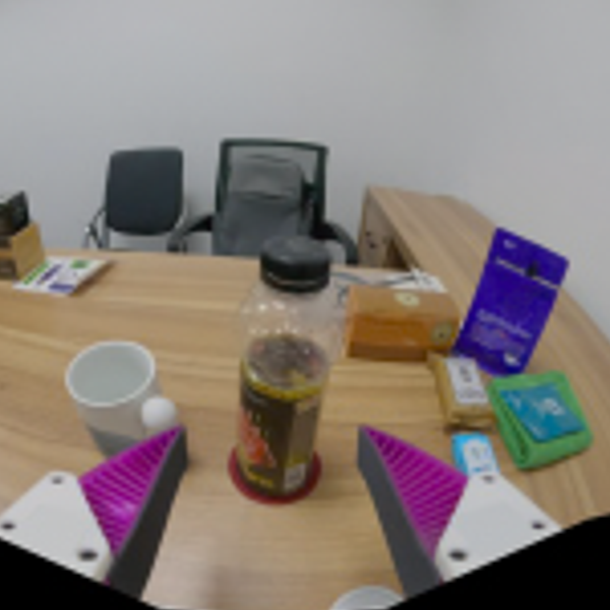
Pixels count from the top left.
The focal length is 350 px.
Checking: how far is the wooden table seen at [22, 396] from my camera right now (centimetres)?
About 32.8 cm
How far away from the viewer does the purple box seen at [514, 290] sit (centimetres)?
About 43.5 cm
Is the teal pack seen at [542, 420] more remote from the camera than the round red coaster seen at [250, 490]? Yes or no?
Yes
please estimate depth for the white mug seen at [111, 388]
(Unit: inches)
About 12.9 in
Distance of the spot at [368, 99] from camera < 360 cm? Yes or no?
Yes
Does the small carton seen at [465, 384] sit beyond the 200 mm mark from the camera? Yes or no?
Yes
